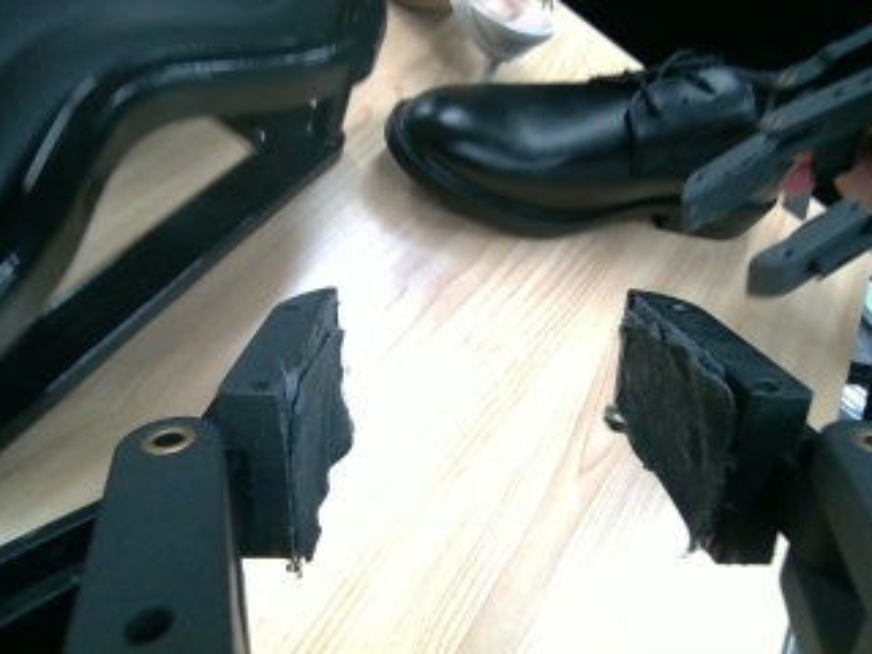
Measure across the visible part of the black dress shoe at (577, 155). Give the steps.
Actual size ≈ 8.1 cm
Edge pixels: (569, 82), (586, 223)
Size in pixels = √((586 - 569)² + (223 - 82)²) = 142 px
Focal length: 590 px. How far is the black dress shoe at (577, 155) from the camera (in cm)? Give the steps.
Depth = focal length × actual size / size in pixels = 590 × 8.1 / 142 = 33.7 cm
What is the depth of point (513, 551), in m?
0.26
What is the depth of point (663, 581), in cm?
27.8
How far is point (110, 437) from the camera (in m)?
0.23
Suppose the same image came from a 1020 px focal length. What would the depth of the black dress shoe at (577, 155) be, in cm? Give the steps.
Depth = focal length × actual size / size in pixels = 1020 × 8.1 / 142 = 58.2 cm
